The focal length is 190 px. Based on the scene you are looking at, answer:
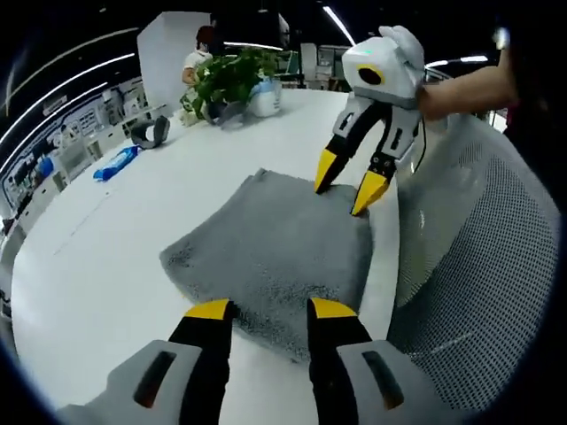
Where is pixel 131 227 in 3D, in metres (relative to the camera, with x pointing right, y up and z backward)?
(-0.236, -0.019, -0.239)

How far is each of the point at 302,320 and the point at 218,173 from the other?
29.4 centimetres

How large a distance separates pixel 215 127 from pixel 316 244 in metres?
0.59

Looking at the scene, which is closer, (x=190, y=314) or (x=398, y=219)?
(x=190, y=314)

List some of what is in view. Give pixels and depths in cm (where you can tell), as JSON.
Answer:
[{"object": "white table", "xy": [106, 257]}, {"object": "potted plant", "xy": [232, 75], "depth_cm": 48.1}, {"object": "grey mesh chair", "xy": [461, 257]}, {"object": "grey towel", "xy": [270, 243], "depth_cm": 16.4}, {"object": "blue pack", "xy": [115, 162]}]

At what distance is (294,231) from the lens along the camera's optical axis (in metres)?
0.17

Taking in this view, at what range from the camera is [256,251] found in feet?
0.52

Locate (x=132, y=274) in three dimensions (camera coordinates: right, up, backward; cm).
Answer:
(-18.2, -7.5, -17.7)

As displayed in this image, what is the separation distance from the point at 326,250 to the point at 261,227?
64 mm

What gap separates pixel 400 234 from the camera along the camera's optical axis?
21.2 centimetres

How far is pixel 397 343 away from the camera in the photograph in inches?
4.44

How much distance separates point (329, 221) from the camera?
0.18 meters

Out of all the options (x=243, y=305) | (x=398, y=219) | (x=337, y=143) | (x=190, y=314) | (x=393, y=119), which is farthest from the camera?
(x=398, y=219)

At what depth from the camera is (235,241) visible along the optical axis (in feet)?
0.56

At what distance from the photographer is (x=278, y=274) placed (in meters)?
0.14

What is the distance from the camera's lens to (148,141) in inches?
19.65

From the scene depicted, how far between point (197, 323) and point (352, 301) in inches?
4.38

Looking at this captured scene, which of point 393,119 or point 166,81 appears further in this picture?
point 166,81
